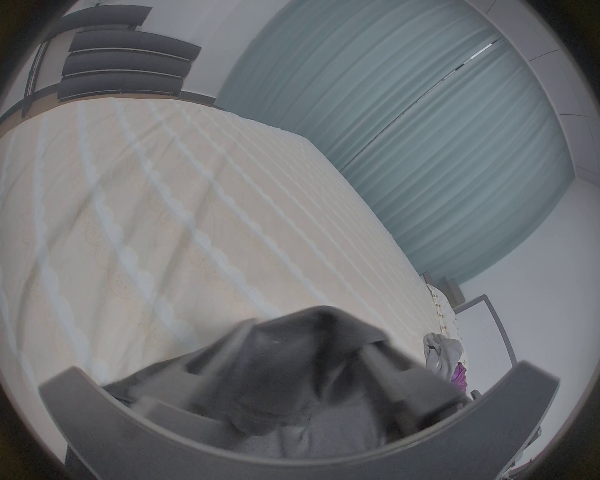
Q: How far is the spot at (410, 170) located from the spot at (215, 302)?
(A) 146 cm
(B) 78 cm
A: (A) 146 cm
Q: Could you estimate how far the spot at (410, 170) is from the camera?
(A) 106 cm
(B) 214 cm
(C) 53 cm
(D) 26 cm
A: (A) 106 cm
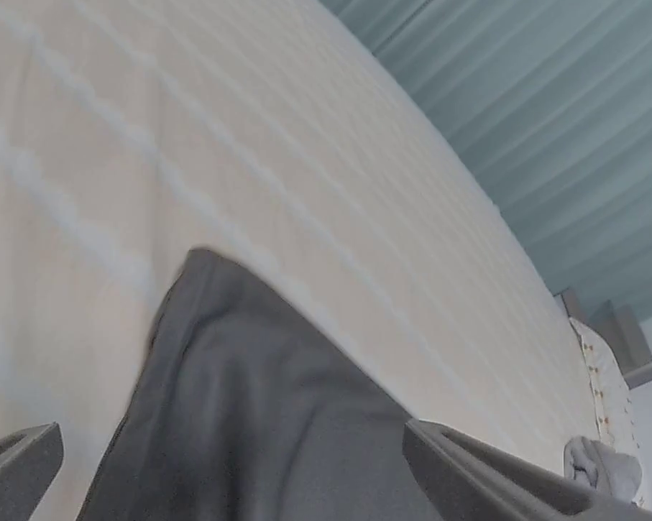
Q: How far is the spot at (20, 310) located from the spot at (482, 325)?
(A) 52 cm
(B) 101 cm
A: (A) 52 cm
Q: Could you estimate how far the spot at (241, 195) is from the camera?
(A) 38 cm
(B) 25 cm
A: (B) 25 cm
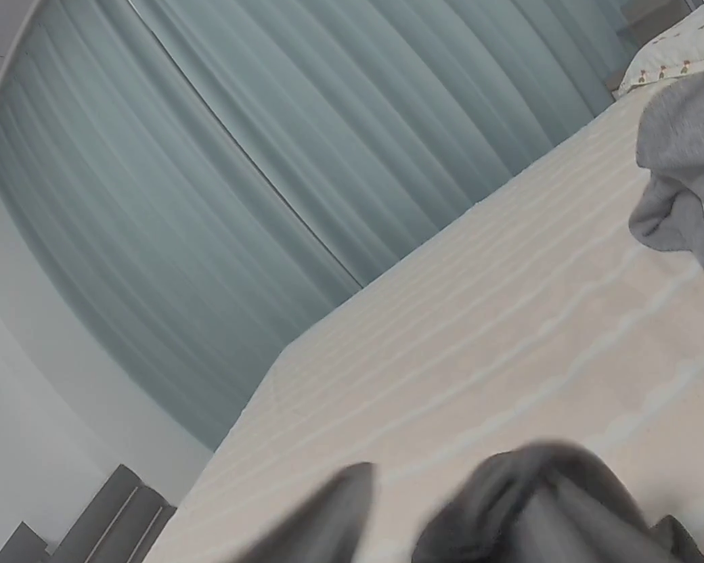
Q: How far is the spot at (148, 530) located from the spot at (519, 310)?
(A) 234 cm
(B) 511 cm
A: (A) 234 cm
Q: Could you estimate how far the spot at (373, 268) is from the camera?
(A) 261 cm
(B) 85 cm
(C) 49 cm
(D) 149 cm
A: (D) 149 cm
